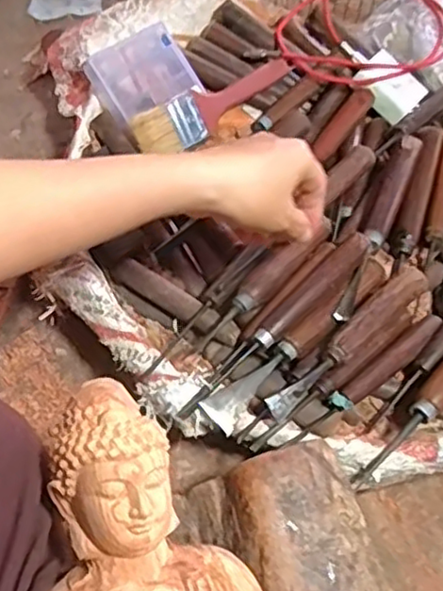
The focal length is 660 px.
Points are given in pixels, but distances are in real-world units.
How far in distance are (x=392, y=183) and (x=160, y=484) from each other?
0.35m

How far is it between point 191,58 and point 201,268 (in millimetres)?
230

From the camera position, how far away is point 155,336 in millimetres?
526

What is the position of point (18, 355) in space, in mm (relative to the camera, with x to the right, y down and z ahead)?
(-178, 53, 555)

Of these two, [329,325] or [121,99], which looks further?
[121,99]

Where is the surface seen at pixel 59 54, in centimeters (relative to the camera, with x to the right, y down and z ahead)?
(-15.4, -22.6, 62.0)

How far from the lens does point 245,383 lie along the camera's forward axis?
491 mm

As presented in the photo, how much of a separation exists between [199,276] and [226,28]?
27.2 cm

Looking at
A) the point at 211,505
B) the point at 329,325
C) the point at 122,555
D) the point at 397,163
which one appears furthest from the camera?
the point at 397,163

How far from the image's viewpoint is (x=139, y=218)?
1.171 ft

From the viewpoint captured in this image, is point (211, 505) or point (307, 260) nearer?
point (211, 505)

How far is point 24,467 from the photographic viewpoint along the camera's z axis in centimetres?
35.0

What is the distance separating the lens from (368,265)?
0.54 metres

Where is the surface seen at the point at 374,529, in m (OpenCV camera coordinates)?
(0.115, 0.181, 0.520)

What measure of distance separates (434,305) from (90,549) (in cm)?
36.8

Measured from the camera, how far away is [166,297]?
52.7cm

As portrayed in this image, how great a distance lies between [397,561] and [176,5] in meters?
0.53

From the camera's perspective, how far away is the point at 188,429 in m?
0.48

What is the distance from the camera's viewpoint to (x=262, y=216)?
41.1 centimetres

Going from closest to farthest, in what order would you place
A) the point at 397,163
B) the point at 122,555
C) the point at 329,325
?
the point at 122,555, the point at 329,325, the point at 397,163

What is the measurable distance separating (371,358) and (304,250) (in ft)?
0.33

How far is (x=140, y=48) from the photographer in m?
0.63

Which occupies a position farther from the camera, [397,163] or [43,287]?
[397,163]
